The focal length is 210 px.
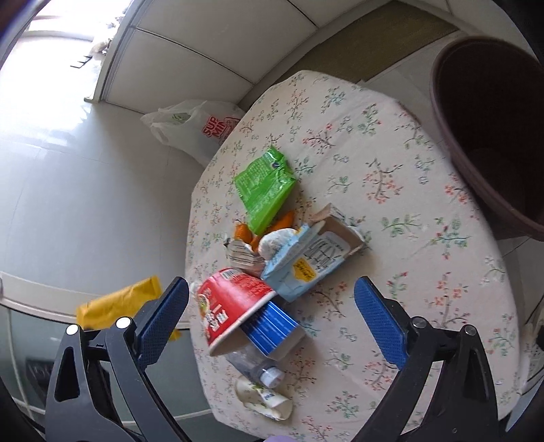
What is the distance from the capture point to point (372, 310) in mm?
85

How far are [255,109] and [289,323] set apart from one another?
42.4 cm

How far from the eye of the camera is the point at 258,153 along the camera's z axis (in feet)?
1.25

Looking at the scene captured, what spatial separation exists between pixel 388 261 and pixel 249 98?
0.96 meters

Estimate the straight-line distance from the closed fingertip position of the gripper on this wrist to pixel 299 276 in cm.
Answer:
10.6

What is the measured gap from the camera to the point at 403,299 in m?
0.17

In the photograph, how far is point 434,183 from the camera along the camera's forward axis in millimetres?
162

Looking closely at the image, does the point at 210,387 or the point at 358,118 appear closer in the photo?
the point at 358,118

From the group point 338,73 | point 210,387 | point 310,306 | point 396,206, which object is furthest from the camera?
point 338,73

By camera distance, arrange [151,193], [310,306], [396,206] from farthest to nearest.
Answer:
1. [151,193]
2. [310,306]
3. [396,206]

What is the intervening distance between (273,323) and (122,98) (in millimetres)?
1067

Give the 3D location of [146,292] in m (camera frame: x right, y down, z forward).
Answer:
(-0.141, 0.079, 0.194)

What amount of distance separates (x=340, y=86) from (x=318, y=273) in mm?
279

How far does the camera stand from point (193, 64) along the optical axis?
2.089 ft

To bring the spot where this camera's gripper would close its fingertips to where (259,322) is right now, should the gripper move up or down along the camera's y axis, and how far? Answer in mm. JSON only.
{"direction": "down", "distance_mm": 86}

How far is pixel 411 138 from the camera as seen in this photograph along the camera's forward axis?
0.18 m

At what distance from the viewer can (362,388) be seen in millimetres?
165

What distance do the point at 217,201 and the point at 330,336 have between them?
1.188 feet

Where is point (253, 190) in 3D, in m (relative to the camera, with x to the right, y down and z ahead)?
(-0.030, -0.050, 0.332)

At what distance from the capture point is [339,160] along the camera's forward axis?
0.823 ft

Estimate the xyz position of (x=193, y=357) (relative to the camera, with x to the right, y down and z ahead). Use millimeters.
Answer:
(-222, 382, 473)

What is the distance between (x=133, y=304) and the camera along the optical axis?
17.9 centimetres

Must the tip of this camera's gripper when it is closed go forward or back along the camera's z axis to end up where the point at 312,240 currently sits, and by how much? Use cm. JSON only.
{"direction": "forward", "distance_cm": 7.9}

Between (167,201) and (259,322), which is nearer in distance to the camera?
(259,322)

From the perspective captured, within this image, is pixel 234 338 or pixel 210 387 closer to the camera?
pixel 234 338

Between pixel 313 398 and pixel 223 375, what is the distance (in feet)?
0.75

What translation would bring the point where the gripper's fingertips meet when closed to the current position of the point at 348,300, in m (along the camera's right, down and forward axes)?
(0.083, 0.050, 0.082)
